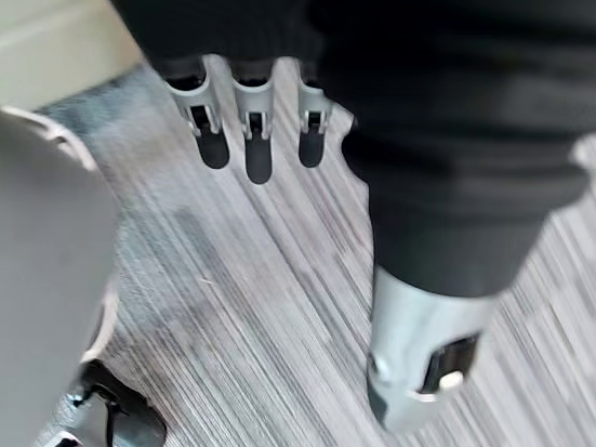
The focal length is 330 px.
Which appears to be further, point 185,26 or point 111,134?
point 111,134

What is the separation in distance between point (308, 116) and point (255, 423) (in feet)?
1.904

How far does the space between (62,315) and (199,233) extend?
18.79 inches

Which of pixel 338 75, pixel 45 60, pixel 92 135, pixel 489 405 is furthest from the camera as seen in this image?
pixel 489 405

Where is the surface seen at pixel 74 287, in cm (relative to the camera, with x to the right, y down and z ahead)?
(-6.3, 1.8, 9.2)

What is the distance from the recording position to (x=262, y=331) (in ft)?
1.895

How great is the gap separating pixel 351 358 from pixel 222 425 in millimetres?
256

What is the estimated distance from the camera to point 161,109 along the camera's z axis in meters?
0.551

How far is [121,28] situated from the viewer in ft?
1.290

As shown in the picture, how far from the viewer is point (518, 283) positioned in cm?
77.7

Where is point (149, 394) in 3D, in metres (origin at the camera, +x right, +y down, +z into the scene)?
(-0.235, 0.271, 0.514)

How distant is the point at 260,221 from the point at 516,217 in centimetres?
54.1

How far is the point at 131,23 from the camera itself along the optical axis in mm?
71

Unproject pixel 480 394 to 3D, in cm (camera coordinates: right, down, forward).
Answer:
(39.7, 37.1, 71.4)

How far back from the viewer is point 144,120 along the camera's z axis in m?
0.540

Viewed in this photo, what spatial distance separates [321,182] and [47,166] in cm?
56.3

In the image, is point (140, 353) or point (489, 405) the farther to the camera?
point (489, 405)

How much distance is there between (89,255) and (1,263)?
2.3cm

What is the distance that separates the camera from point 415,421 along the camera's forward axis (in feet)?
0.371

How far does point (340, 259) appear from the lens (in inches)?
24.95

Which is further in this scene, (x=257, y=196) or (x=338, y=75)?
(x=257, y=196)

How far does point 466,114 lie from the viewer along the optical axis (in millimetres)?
52

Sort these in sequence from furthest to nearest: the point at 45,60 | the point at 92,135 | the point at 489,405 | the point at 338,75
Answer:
the point at 489,405 > the point at 92,135 > the point at 45,60 > the point at 338,75
